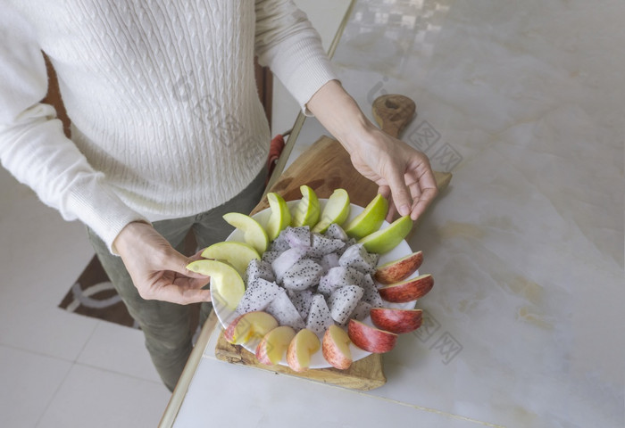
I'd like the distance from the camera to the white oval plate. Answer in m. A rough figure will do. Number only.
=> 0.90
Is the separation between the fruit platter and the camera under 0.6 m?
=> No.
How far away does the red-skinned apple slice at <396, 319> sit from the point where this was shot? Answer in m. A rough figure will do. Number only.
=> 0.91
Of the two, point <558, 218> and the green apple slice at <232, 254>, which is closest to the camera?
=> green apple slice at <232, 254>
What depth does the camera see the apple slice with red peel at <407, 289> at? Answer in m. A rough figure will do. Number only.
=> 0.93
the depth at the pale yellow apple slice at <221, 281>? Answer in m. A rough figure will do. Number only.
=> 0.92
